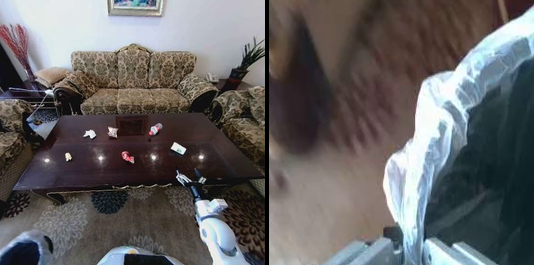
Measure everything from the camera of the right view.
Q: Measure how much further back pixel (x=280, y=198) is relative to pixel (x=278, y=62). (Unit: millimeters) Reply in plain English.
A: I'd say 124 millimetres.
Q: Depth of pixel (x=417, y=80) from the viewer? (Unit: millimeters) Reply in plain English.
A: It's 790 millimetres away.
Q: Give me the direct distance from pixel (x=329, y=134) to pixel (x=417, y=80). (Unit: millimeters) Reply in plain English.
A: I'd say 247 millimetres.
